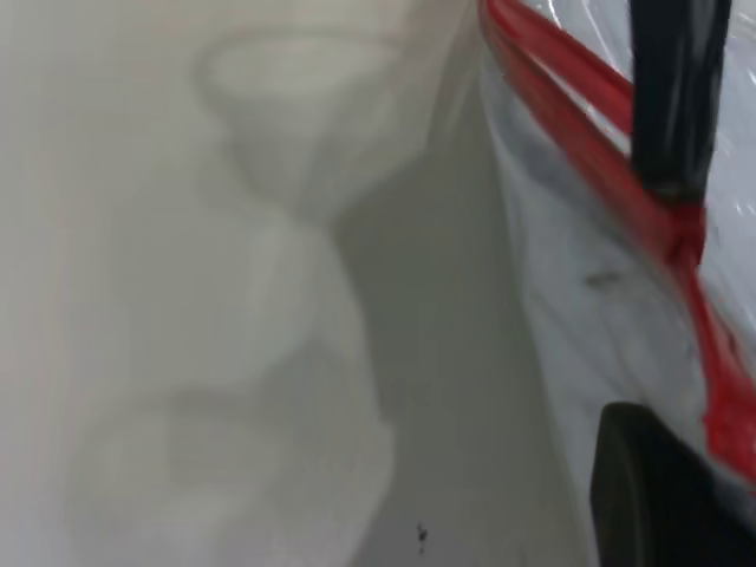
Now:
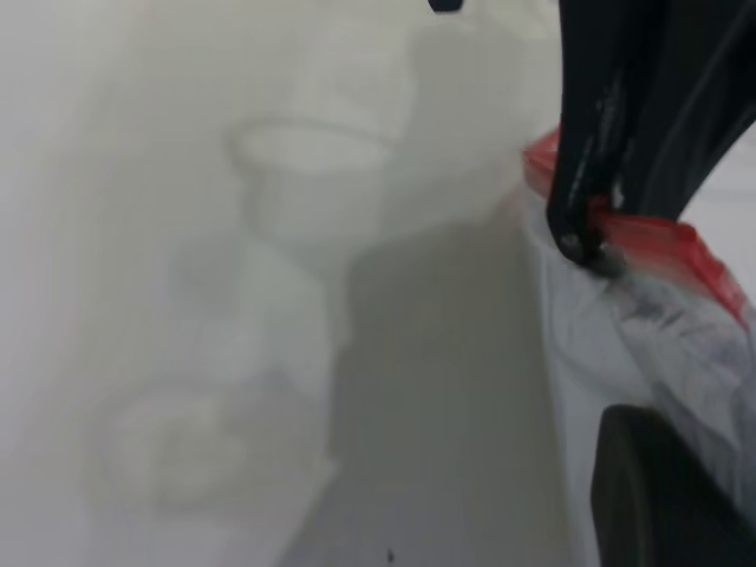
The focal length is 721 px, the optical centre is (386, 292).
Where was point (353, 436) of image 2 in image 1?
[349, 384]
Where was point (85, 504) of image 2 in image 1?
[13, 519]
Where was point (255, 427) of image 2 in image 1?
[222, 390]
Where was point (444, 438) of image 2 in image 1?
[464, 371]
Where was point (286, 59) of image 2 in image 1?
out of view
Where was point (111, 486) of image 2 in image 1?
[44, 490]
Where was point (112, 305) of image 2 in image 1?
[20, 256]
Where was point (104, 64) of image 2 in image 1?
out of view
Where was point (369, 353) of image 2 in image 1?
[358, 276]
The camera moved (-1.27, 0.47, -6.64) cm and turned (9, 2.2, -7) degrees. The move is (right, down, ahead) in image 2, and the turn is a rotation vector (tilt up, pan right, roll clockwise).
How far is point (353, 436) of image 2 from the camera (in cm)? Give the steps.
Match in image 1: (349, 384)
Lens distortion: small
Without the rotation = (349, 384) rotated by (-9, -2.2, 7) degrees = (301, 495)
Parallax in y = 495 − 436 = 59 px
Pixels from centre = 495 − 292 = 203 px
Depth = (focal length × move down − pixels from centre × move ahead) ÷ parallax = (721 × 0.47 − 203 × (-6.64)) ÷ 59 = (338.87 − (-1347.92)) ÷ 59 = 1686.79 ÷ 59 = 28.6 cm
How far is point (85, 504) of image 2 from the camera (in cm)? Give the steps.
Match in image 1: (13, 519)
Lens distortion: small
Without the rotation = (13, 519) rotated by (-9, -2.2, 7) degrees = (-82, 603)
Parallax in x = -82 − 85 = -167 px
Pixels from centre = -82 − 386 = -468 px
Depth = (focal length × move right − pixels from centre × move ahead) ÷ parallax = (721 × (-1.27) − (-468) × (-6.64)) ÷ (-167) = (-915.67 − 3107.52) ÷ (-167) = -4023.19 ÷ (-167) = 24.1 cm
